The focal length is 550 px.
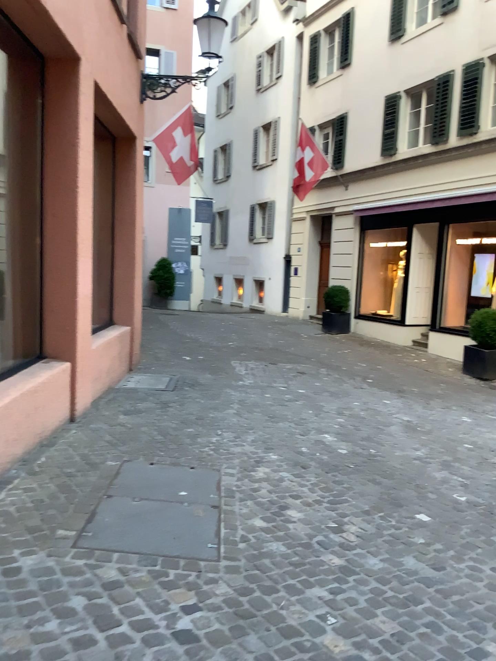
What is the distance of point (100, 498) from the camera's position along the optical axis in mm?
3244

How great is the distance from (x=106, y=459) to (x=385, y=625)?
2.29 metres

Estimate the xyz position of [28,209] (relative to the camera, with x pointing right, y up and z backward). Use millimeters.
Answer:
(-1893, 988, -4770)

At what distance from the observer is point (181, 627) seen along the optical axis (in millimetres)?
2117

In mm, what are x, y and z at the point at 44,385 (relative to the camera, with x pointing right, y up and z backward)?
(-1547, -468, -4195)

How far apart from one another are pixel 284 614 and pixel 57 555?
1.07m

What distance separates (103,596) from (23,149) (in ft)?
12.4

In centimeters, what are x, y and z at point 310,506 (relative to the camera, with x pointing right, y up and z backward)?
(40, -117, -353)

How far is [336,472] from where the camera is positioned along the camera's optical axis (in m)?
4.22

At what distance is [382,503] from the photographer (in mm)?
3705

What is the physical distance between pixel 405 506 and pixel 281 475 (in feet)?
2.92

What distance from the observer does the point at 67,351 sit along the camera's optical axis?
4812 mm

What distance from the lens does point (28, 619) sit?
6.70 ft

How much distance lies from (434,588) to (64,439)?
9.42ft

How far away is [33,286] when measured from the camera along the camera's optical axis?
4.84 m

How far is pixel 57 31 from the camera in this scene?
4.12m

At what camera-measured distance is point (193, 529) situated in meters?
2.98
